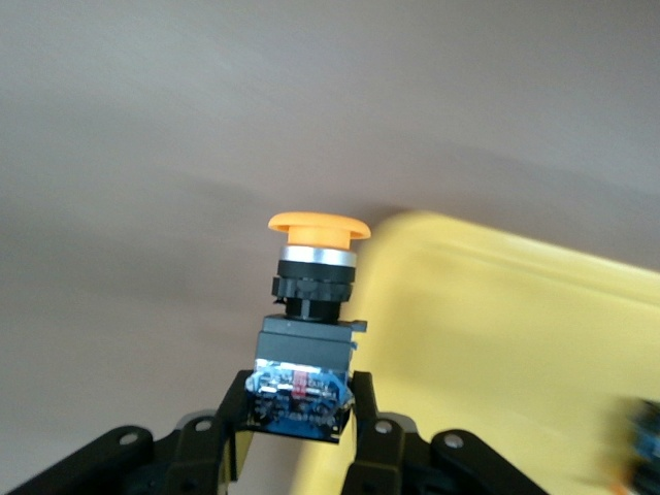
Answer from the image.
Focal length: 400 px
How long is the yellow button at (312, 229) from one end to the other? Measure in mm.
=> The maximum extent of the yellow button at (312, 229) is roughly 38 millimeters.
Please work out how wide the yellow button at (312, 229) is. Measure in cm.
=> The yellow button at (312, 229) is approximately 1.2 centimeters in width.
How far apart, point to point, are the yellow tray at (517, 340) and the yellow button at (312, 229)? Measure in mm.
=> The distance of the yellow tray at (517, 340) from the yellow button at (312, 229) is about 192 millimeters.
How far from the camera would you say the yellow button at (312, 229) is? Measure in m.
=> Looking through the camera, the yellow button at (312, 229) is about 0.141 meters away.
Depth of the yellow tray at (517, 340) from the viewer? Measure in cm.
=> Seen from the camera, the yellow tray at (517, 340) lies at a depth of 26.5 centimeters.
